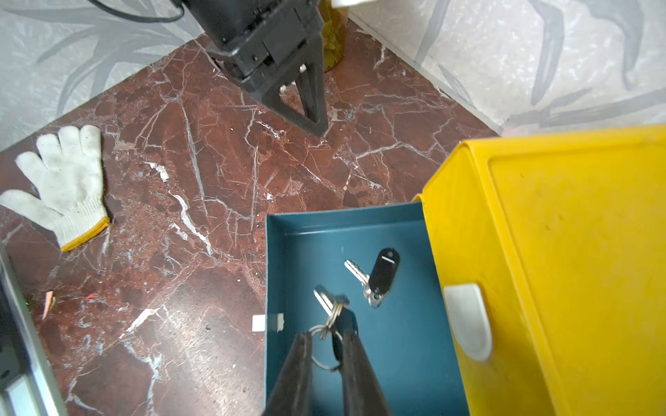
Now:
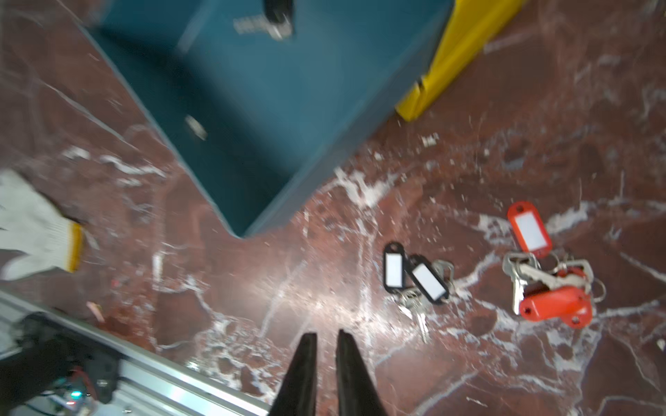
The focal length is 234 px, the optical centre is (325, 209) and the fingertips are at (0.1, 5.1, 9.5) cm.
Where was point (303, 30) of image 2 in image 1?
[384, 309]
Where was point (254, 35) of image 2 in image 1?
[352, 279]
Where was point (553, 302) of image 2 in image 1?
out of view
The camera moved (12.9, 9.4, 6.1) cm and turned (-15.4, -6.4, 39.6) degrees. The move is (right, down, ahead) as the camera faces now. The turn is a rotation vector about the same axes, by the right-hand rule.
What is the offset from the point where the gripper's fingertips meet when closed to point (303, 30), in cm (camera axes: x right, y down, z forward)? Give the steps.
In image 1: (384, 309)
Lens distortion: small, but non-square pixels can throw off triangulation
Estimated depth ≈ 17.8 cm
Right of the camera ≈ -1.7 cm
Down from the camera ≈ -12.7 cm
Offset = (right, down, depth) − fingertips = (-1.7, -12.7, 17.8) − (0.1, 5.1, 9.5) = (-1.8, -17.8, 8.3) cm
Would the fingertips close on that exact spot? no
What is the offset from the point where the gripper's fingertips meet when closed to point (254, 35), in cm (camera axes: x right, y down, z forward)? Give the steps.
In image 1: (352, 279)
Lens distortion: small, but non-square pixels can throw off triangulation
Estimated depth ≈ 19.0 cm
Right of the camera ≈ -5.8 cm
Down from the camera ≈ -13.2 cm
Offset = (right, down, depth) − fingertips = (-5.8, -13.2, 19.0) − (0.1, 5.1, 9.5) = (-5.9, -18.3, 9.5) cm
Would the fingertips close on that exact spot? no
